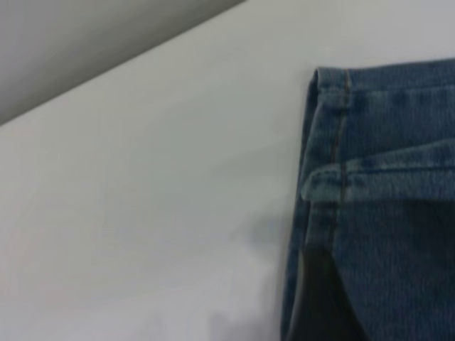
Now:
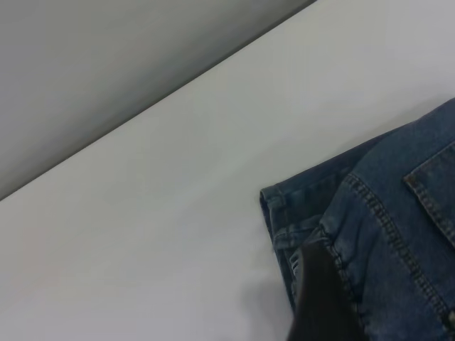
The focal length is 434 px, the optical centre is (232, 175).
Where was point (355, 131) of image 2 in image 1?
out of view
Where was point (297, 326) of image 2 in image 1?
on the gripper
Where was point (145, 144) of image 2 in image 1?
out of view
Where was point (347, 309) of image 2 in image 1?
on the gripper
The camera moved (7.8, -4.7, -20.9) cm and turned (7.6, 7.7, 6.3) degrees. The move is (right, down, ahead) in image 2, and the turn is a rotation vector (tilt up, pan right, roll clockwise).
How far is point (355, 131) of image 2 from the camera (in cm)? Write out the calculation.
Match in image 1: out of view, so can't triangulate
Estimated depth: about 41.0 cm
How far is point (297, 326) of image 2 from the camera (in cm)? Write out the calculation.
Match in image 1: it moves with the camera, so can't triangulate
Estimated depth: about 8.5 cm
